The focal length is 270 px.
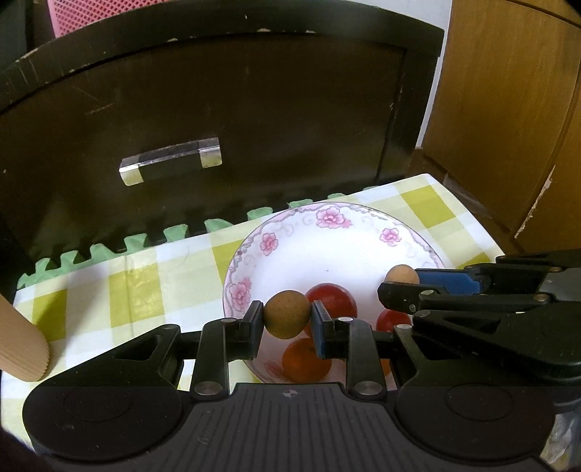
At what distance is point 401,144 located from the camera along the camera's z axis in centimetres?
28.8

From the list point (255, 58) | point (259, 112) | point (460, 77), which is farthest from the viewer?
point (460, 77)

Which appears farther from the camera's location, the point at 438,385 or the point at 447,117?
the point at 447,117

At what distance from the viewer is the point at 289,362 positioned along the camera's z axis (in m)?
0.163

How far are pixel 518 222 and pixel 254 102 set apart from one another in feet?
2.302

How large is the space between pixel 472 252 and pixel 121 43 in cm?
39.3

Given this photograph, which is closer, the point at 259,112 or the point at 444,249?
the point at 259,112

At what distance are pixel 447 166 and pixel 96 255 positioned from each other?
903 millimetres

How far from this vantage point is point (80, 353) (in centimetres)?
17.4

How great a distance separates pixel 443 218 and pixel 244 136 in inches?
9.64

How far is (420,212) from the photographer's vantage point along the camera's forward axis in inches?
11.62

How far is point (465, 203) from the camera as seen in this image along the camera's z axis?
698 millimetres

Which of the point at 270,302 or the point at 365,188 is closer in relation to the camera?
the point at 270,302

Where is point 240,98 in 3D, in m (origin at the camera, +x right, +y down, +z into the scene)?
(-0.041, -0.123, 0.202)

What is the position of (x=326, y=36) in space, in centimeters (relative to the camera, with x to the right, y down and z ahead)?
(3.1, -17.6, 17.7)

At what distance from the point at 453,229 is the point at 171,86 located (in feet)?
1.071

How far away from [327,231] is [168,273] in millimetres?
155

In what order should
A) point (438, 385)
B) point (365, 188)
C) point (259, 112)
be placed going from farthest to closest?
point (365, 188) → point (259, 112) → point (438, 385)

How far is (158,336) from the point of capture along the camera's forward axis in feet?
0.288

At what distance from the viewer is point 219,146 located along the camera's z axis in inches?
8.36

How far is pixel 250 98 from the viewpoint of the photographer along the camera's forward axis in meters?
0.205

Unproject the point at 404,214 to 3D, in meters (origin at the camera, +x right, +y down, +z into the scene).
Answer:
(0.132, -0.037, 0.294)

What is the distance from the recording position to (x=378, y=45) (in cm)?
19.2
